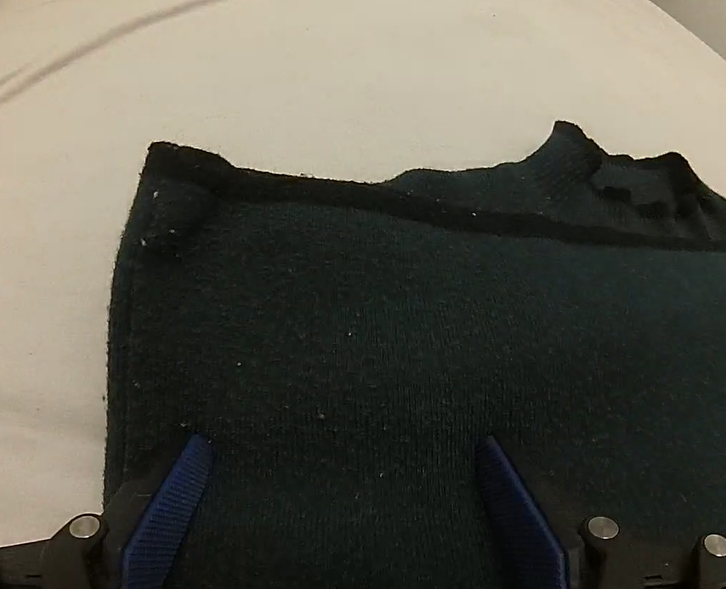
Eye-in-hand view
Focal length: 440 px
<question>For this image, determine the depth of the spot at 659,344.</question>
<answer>160 millimeters.</answer>
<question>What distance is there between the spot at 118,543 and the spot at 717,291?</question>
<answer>284 millimeters.</answer>
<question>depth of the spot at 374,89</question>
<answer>269 millimeters.</answer>
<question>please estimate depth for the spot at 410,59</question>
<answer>304 millimeters.</answer>
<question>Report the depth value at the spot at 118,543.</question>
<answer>65 millimeters.</answer>
